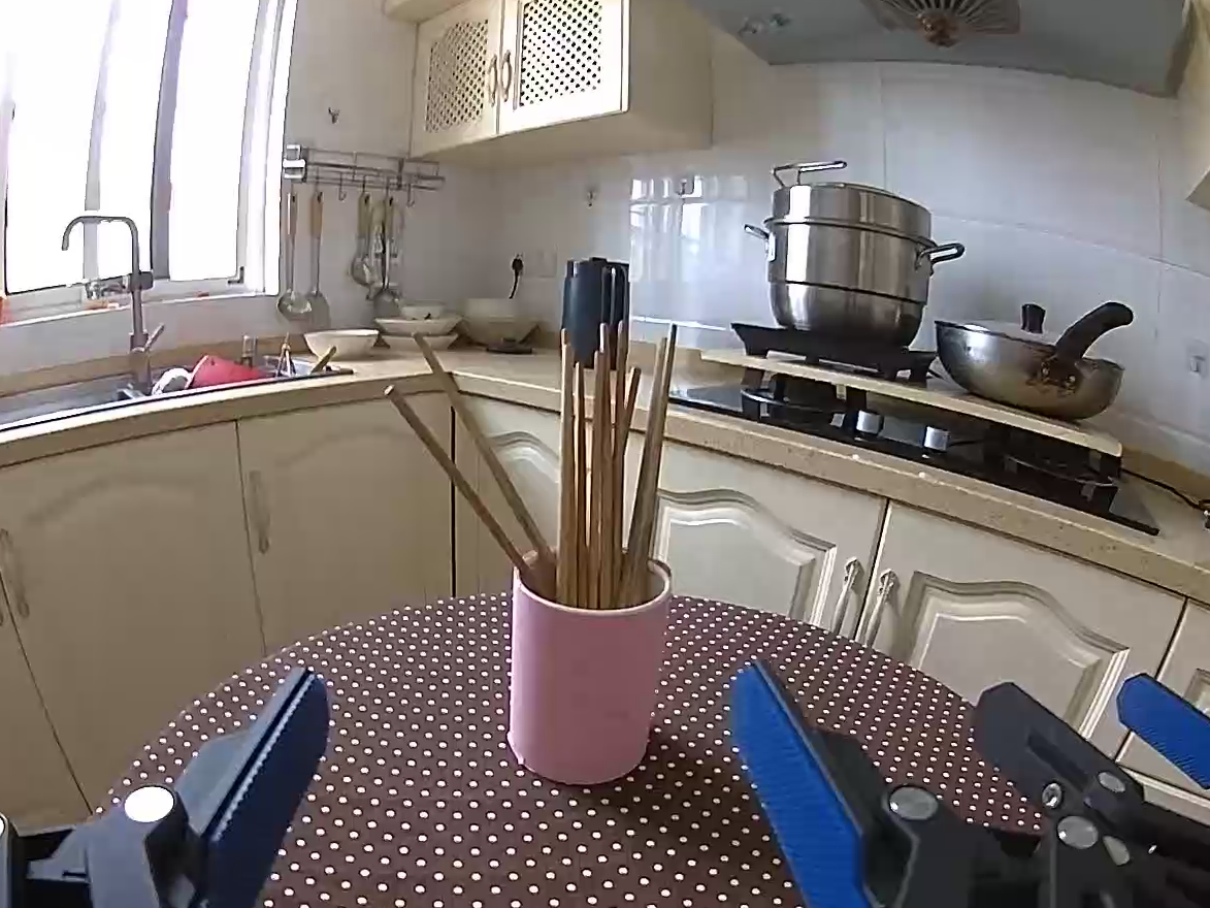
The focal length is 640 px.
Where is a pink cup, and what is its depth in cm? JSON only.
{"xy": [582, 667], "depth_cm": 30.2}
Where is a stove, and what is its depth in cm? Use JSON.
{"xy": [806, 401], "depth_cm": 96.3}
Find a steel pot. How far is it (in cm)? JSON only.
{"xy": [1006, 364], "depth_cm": 65.3}
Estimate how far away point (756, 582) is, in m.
0.834
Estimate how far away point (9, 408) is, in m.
1.026
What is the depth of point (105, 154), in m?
1.115
